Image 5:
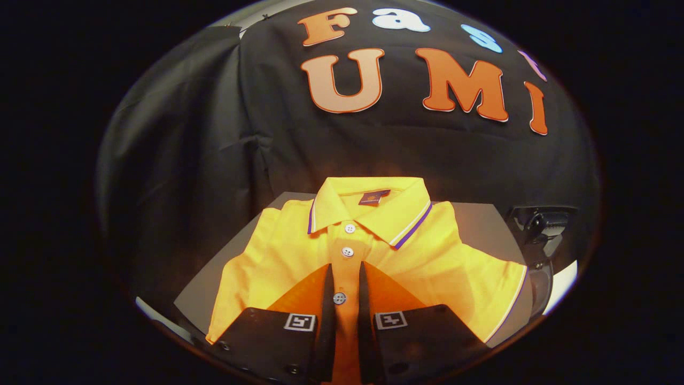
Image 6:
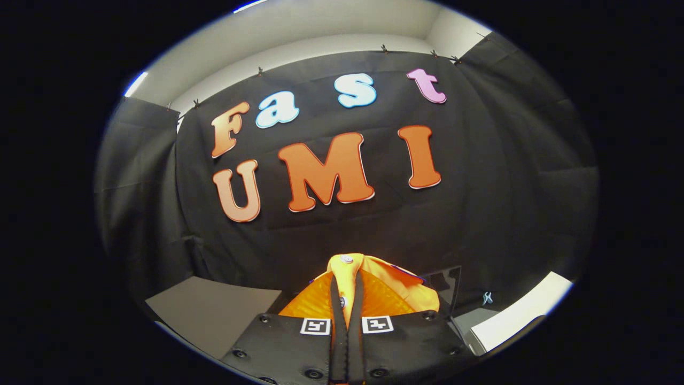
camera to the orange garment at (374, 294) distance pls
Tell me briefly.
9.4 centimetres, roughly.
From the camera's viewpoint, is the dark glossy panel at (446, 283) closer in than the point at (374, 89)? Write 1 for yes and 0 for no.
1
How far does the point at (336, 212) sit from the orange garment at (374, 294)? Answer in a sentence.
They're about 61.7 centimetres apart.
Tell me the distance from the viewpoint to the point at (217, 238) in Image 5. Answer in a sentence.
It's 59.2 centimetres away.
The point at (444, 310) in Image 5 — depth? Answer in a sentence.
I'd say 6.0 centimetres.
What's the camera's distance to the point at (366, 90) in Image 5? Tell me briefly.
50.2 centimetres, roughly.
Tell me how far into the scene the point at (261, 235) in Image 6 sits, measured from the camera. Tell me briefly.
Roughly 74.9 centimetres from the viewpoint.
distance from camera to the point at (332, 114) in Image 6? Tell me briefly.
Estimated at 71.5 centimetres.
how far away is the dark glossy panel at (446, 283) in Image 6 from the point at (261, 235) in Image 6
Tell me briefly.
Estimated: 77.0 centimetres.
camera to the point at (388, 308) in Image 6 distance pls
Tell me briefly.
Somewhere near 7.9 centimetres.
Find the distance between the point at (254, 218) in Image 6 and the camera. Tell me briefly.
Around 74.3 centimetres.
